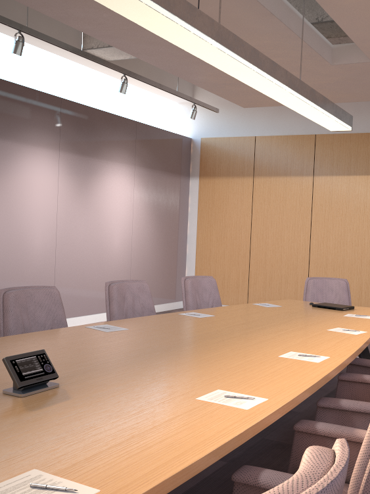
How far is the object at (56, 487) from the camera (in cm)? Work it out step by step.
Opposite edges: (29, 485), (77, 490)
Physical size: about 11.7 cm
Apparent size = sqrt((77 - 29)^2 + (490 - 485)^2) = 48 px
Focal length: about 580 px
Distance = focal length * physical size / apparent size = 580 * 11.7 / 48 = 141.4 cm
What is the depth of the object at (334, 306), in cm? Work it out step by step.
Opposite edges: (309, 303), (354, 309)
Physical size: about 40.8 cm
Apparent size = sqrt((354 - 309)^2 + (309 - 303)^2) = 45 px
Distance = focal length * physical size / apparent size = 580 * 40.8 / 45 = 525.9 cm
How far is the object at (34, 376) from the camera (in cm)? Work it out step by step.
Opposite edges: (9, 373), (57, 373)
Physical size: about 18.8 cm
Apparent size = 57 - 9 = 48 px
Distance = focal length * physical size / apparent size = 580 * 18.8 / 48 = 227.2 cm
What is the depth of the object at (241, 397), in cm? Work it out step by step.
Opposite edges: (224, 396), (254, 398)
Physical size: about 11.8 cm
Apparent size = sqrt((254 - 224)^2 + (398 - 396)^2) = 30 px
Distance = focal length * physical size / apparent size = 580 * 11.8 / 30 = 228.1 cm
